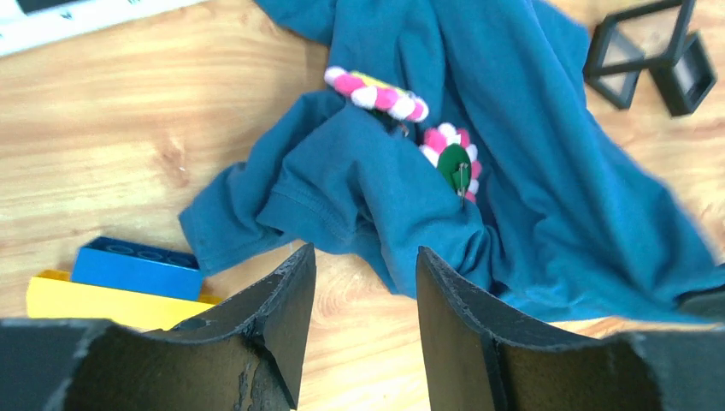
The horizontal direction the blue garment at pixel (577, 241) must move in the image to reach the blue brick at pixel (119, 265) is left.
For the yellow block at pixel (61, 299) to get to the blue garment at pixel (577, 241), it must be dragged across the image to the right.
